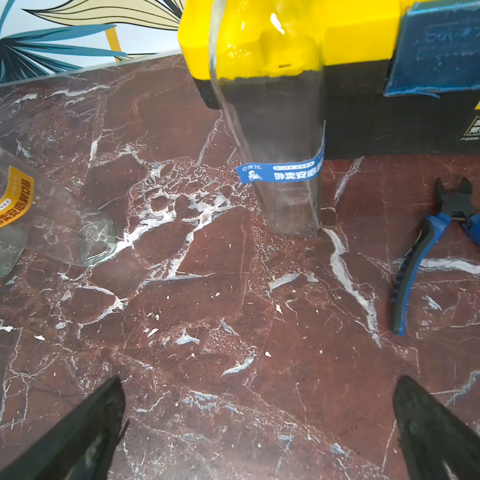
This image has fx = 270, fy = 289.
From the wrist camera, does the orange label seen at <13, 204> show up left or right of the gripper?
Left.
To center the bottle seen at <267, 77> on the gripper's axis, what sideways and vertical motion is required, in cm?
Right 0.4 cm; up 9.3 cm.
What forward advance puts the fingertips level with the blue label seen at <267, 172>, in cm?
11.6 cm.
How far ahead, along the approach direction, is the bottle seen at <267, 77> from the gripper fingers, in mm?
76 mm.
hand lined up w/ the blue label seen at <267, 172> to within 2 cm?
No.
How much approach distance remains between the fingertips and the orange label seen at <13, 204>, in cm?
14.3 cm.
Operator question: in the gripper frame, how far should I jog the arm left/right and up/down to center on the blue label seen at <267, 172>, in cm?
Right 0.6 cm; up 4.3 cm.
